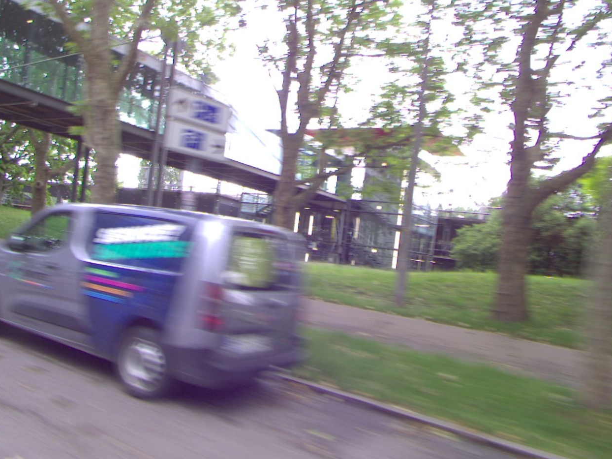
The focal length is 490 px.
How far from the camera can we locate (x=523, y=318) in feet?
40.1

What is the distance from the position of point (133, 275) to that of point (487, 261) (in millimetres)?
25506

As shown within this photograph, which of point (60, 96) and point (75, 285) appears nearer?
point (75, 285)

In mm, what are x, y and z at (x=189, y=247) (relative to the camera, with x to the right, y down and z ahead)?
(-1078, 164, 4470)

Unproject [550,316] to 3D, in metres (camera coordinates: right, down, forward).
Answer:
(6.76, 2.33, 13.49)

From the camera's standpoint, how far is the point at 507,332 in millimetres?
11289

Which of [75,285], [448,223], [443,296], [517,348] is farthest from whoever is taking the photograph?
[448,223]

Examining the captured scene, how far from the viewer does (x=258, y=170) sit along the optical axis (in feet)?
82.6

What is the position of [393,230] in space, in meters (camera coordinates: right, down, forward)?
(6.14, 0.12, 34.26)

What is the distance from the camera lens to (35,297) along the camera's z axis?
5.42m

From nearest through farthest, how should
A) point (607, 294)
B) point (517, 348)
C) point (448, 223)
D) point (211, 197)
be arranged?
point (607, 294) → point (517, 348) → point (448, 223) → point (211, 197)

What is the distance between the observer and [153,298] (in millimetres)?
4500

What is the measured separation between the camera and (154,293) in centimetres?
451

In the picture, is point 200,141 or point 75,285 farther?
point 200,141

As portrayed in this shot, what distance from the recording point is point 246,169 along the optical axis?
24.3 metres

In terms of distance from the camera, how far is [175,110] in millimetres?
8092

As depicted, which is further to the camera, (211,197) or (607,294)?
(211,197)

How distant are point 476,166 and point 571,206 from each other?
9920 mm

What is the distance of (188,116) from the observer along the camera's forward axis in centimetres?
822

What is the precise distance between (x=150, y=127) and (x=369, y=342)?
14.3 meters

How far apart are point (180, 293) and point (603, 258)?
4.58m

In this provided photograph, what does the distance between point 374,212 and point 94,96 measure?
82.6 ft

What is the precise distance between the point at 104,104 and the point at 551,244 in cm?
2700
